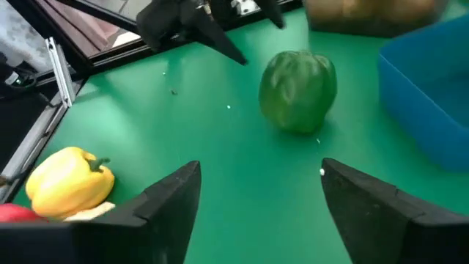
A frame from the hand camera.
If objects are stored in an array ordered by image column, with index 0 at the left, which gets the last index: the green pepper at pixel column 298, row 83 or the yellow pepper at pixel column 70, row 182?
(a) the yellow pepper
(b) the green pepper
(b) the green pepper
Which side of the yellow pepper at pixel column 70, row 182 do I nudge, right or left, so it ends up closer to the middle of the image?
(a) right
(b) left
(b) left
